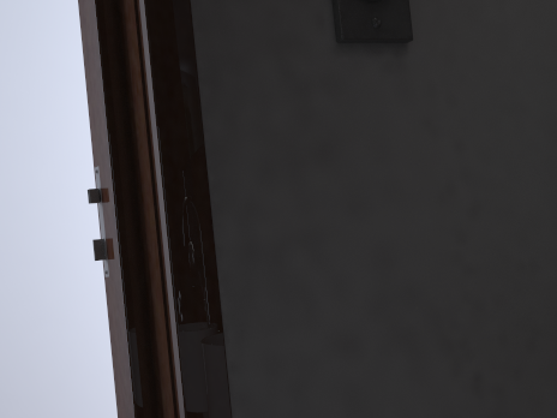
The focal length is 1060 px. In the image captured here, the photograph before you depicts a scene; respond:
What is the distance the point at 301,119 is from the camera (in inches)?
51.3

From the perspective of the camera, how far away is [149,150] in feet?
4.03

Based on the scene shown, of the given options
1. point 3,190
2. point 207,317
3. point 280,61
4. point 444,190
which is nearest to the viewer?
point 207,317

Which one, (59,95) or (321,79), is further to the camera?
(59,95)

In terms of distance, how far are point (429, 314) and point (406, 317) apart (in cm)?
4

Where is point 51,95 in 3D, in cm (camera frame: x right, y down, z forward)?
(-60, -30, 279)

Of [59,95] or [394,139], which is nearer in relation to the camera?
[394,139]

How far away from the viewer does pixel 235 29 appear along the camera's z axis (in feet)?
4.17

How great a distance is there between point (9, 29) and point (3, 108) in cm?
21

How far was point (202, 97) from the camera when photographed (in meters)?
1.24

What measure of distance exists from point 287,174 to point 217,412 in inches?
11.6

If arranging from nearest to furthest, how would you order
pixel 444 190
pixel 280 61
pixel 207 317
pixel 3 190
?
pixel 207 317 → pixel 280 61 → pixel 444 190 → pixel 3 190

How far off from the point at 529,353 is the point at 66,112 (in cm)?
170

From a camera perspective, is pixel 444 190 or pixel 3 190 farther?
pixel 3 190

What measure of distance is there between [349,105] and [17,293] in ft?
5.24

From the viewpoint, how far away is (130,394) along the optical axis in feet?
4.10

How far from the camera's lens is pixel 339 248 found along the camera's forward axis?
131cm

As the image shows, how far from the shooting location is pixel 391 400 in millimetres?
1325

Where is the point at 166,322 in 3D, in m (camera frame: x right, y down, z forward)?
(-0.13, 0.13, 1.22)

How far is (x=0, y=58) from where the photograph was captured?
2738 millimetres

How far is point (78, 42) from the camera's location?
285cm

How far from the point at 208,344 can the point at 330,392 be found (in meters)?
0.17

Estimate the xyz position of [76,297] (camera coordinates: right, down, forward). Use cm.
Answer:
(-53, 23, 277)
